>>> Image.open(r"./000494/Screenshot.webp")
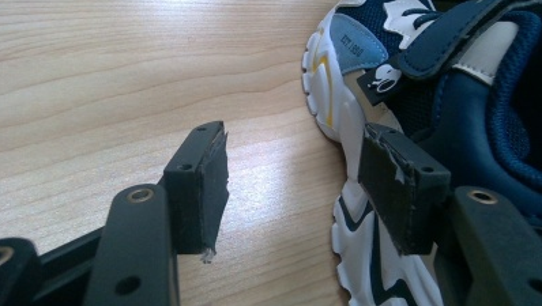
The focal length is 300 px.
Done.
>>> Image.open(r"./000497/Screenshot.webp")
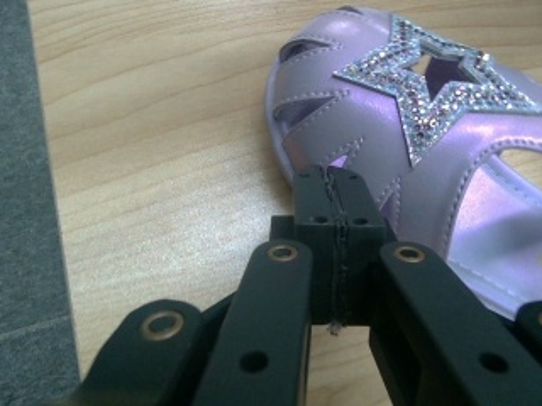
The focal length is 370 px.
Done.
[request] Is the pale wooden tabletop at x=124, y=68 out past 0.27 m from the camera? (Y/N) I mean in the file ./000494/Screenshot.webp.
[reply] N.
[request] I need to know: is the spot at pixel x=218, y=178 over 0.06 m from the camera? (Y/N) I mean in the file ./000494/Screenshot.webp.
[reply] Y.
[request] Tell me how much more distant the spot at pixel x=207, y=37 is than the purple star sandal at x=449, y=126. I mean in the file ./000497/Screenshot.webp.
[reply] Looks like 0.057 m.
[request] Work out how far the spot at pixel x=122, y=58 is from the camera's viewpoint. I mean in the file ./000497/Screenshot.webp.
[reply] Looks like 0.139 m.
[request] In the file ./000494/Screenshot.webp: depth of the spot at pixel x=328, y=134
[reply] I'd say 0.160 m.
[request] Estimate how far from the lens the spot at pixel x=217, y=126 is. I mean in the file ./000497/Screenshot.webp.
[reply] About 0.134 m.
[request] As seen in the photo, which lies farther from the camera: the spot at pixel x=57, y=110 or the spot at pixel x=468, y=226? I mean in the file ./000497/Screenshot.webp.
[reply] The more distant is the spot at pixel x=57, y=110.
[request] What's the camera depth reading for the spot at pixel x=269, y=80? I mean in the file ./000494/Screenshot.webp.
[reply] Somewhere near 0.170 m.
